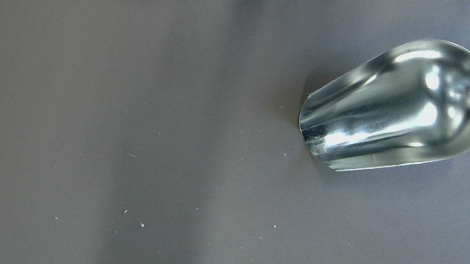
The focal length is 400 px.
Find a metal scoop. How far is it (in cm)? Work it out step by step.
Position in the image: (396, 110)
Edges: (381, 55), (392, 164)
Size in the image = √((392 - 381)² + (164 - 55)²) = 110 px
Real size ≈ 9.2 cm
Distance from the camera = focal length · real size / size in the image = 400 · 9.2 / 110 = 33.5 cm
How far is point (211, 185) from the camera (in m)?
0.36
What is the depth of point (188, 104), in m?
0.37
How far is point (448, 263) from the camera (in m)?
0.34
